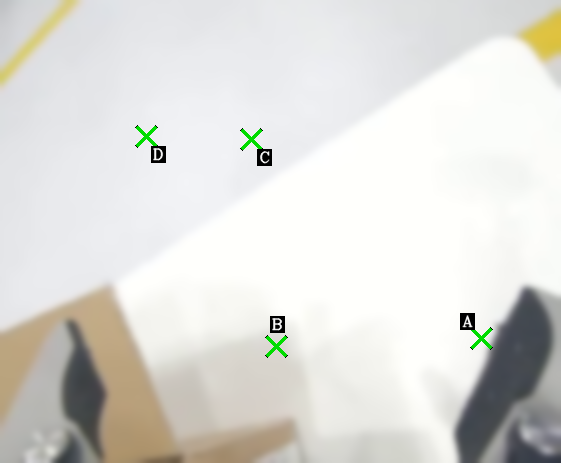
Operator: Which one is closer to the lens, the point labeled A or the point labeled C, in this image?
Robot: the point labeled A
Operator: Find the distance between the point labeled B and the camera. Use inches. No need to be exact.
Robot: 17 inches
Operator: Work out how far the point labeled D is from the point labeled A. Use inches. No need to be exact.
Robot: 57 inches
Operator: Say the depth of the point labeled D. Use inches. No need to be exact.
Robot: 62 inches
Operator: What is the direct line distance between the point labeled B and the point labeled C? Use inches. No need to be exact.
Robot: 39 inches
